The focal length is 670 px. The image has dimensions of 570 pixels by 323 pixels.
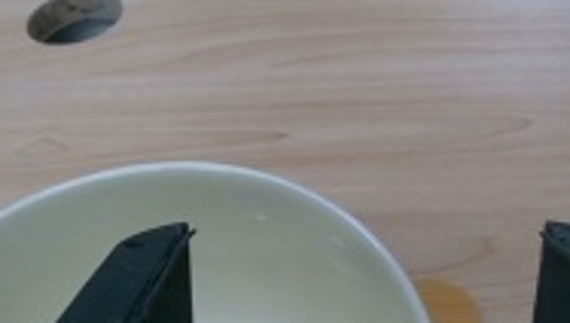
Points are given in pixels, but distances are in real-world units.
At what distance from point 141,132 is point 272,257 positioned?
13.5 cm

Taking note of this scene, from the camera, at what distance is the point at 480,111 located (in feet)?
0.890

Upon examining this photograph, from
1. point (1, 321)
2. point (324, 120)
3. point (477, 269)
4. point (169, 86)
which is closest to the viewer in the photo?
point (1, 321)

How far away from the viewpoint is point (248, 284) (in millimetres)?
172

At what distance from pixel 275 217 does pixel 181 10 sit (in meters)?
0.212

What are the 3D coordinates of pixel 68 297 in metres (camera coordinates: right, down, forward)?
(-0.056, 0.035, 0.170)

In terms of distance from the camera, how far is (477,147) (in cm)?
25.6

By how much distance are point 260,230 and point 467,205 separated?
0.102 metres

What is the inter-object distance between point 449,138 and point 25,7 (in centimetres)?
23.6

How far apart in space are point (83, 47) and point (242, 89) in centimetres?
9.0

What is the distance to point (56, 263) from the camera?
16.6 centimetres

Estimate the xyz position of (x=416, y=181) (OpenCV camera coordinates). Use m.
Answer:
(0.049, 0.008, 0.247)

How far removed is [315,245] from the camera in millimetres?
156

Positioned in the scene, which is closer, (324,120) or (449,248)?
(449,248)

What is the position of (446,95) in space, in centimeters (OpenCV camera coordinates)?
(6.8, -2.7, 27.9)

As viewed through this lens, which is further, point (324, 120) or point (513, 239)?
point (324, 120)

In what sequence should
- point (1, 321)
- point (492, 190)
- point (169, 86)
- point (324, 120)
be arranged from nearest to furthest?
point (1, 321) < point (492, 190) < point (324, 120) < point (169, 86)

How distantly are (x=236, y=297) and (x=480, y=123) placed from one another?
0.139 meters

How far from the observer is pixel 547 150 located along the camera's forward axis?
0.252 m

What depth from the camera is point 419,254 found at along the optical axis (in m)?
0.222

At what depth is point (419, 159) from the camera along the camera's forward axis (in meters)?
0.255

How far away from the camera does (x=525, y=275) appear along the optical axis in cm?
21.2
